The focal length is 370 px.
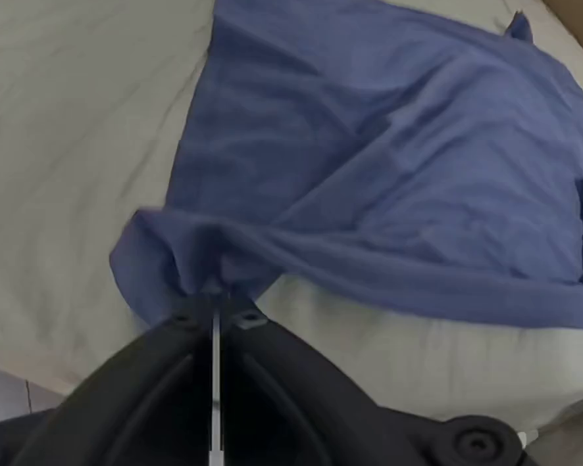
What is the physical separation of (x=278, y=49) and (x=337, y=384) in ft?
1.016

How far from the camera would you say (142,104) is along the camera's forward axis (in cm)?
24.7

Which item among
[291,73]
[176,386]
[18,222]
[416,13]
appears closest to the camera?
[176,386]

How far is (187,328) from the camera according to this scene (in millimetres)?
91

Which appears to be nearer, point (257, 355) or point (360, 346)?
point (257, 355)

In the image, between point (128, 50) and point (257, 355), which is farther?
point (128, 50)

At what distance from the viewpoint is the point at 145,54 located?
273mm

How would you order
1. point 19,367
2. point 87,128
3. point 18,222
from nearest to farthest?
point 19,367
point 18,222
point 87,128

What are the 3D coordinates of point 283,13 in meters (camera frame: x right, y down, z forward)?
(-0.001, -0.232, 0.352)

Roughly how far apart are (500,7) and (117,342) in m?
0.876

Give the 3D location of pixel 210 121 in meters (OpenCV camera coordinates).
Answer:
(-0.058, -0.080, 0.256)

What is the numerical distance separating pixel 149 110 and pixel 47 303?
15.5 centimetres

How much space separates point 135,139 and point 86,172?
0.042 meters

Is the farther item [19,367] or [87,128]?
[87,128]

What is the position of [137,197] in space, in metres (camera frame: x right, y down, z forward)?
(-0.093, -0.019, 0.214)

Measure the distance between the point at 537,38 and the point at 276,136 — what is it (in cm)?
70.6

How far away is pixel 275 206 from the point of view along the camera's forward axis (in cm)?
24.0

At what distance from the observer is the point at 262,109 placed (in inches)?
10.87

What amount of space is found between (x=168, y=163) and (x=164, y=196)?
0.99 inches

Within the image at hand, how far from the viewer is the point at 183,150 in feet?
0.780

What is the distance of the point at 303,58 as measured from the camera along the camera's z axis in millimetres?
316

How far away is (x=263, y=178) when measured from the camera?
24.7 centimetres

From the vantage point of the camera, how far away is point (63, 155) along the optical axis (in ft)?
0.684
